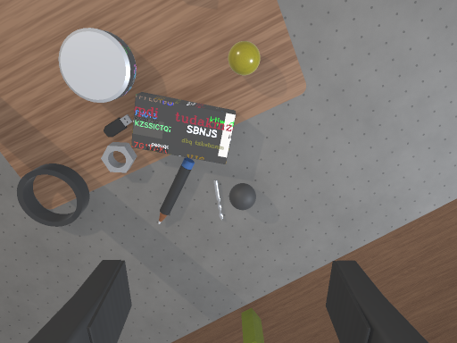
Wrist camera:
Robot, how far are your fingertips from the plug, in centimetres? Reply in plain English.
Around 34.9 centimetres to the plug.

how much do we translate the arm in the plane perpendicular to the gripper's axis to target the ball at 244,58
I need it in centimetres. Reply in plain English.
1.8 centimetres to the right and 7.4 centimetres up, roughly.

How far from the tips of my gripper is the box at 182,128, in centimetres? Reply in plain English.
About 29.7 centimetres from the box.

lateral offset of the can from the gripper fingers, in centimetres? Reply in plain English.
Should be 15.8 centimetres to the left.

